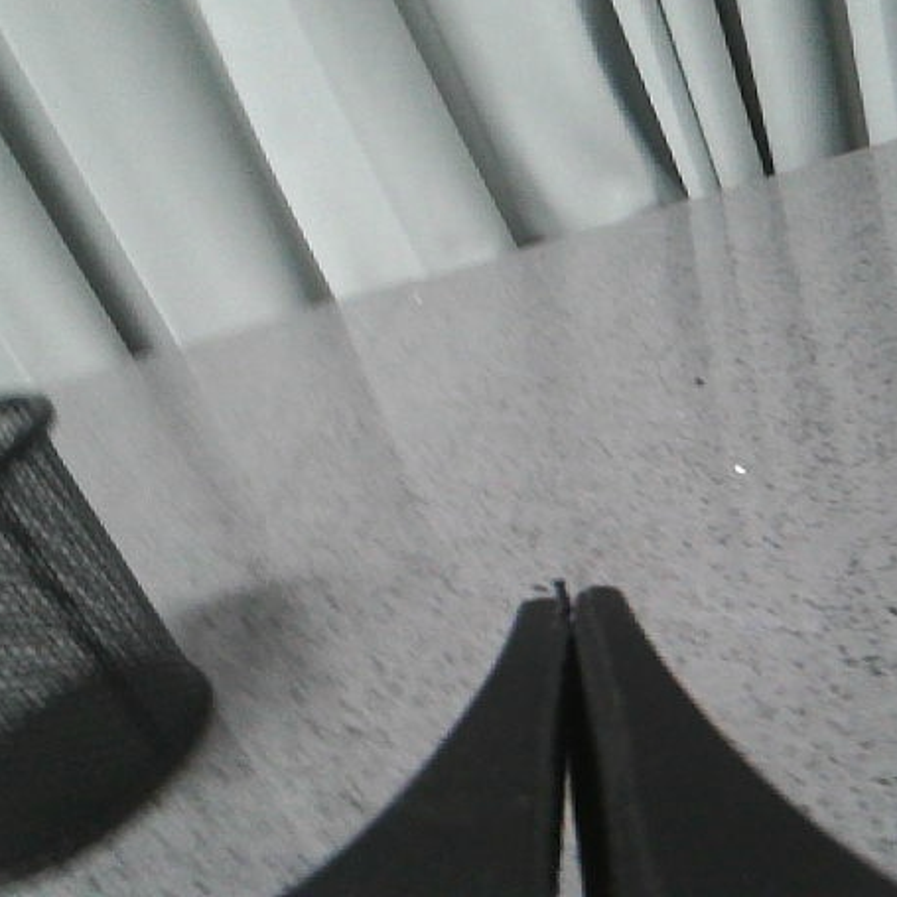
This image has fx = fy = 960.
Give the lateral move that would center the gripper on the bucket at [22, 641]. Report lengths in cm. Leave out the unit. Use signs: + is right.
-13.1

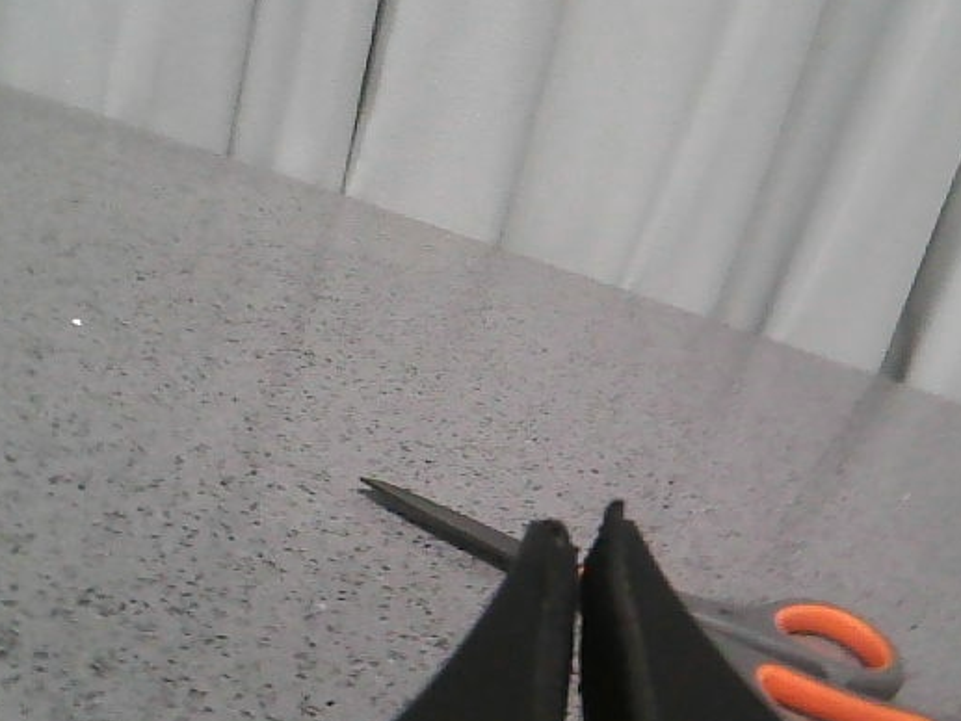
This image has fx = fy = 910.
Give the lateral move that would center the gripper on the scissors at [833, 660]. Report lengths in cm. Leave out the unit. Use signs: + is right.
8.0

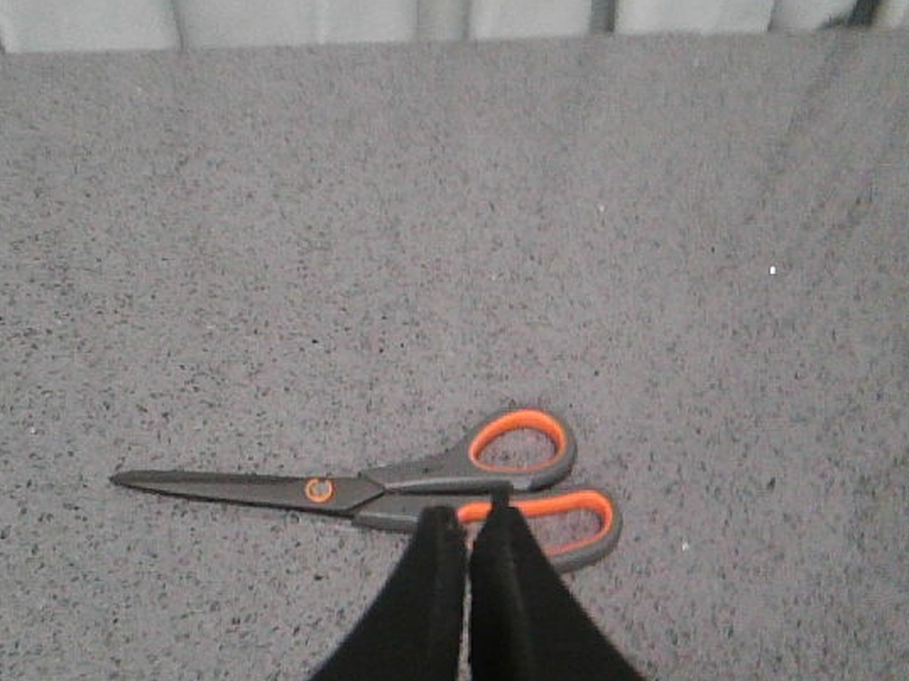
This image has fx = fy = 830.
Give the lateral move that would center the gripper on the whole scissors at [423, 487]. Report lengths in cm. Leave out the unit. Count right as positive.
-1.7

